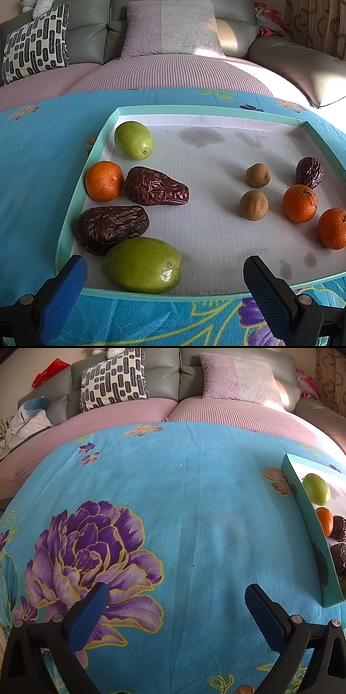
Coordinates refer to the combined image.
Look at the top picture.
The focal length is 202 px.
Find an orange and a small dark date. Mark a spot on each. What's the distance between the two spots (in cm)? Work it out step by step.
Orange: pixel (103, 181), depth ≈ 16.5 cm
Small dark date: pixel (309, 172), depth ≈ 17.3 cm
Gap in the image plane ≈ 20.8 cm
Depth gap = 17.3 − 16.5 = 0.8 cm
Straight-line distance = √(gap in the image plane² + depth gap²) = √(20.8² + 0.8²) = 20.8 cm
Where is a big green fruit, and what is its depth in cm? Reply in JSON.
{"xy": [142, 265], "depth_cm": 11.2}
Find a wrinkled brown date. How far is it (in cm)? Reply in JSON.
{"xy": [112, 227], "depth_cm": 13.8}
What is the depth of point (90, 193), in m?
0.168
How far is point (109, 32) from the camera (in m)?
0.721
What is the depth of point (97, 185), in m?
0.165
